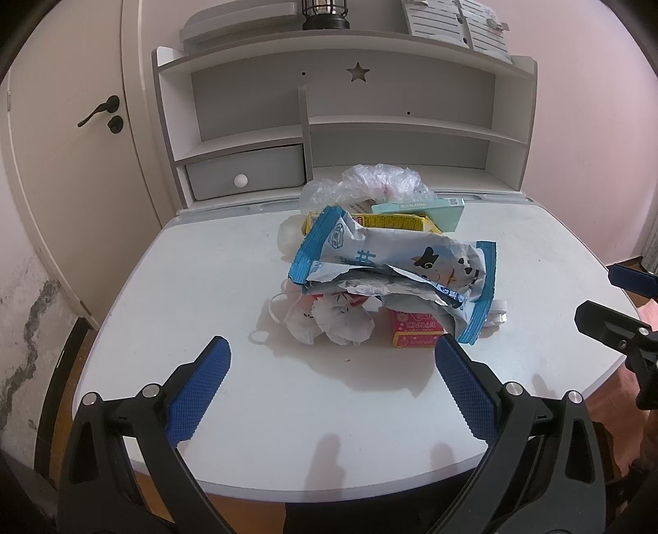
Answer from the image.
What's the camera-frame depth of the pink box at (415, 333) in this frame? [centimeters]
19.1

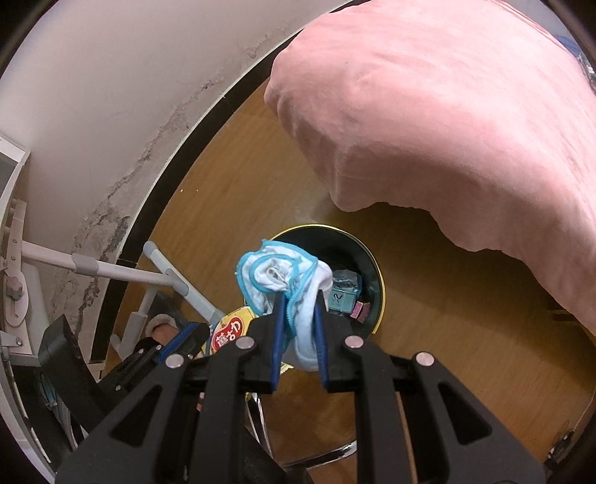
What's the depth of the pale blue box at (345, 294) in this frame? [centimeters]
52.4

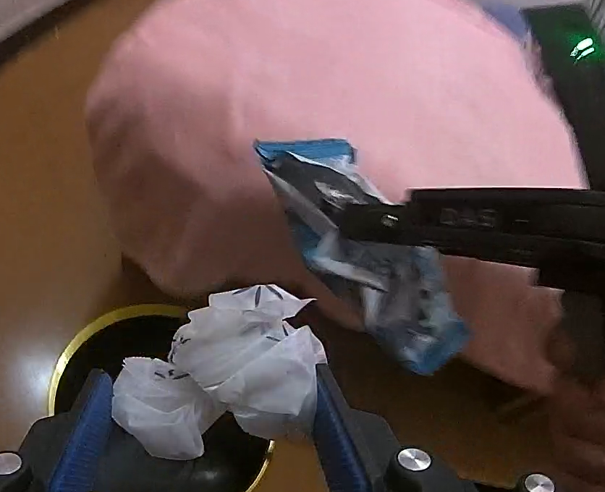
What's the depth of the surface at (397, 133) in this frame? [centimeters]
60.9

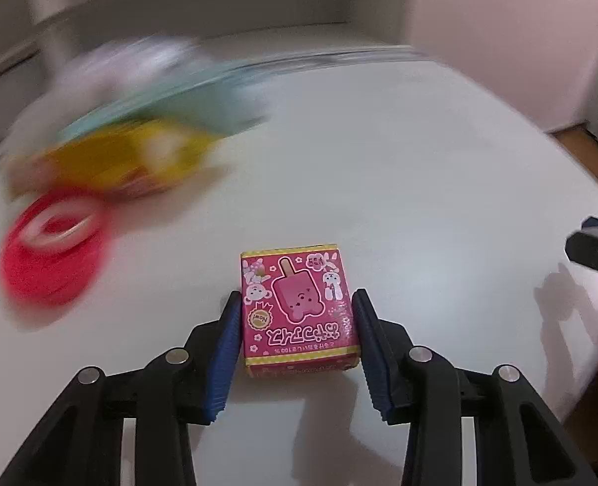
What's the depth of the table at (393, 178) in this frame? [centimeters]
19.4

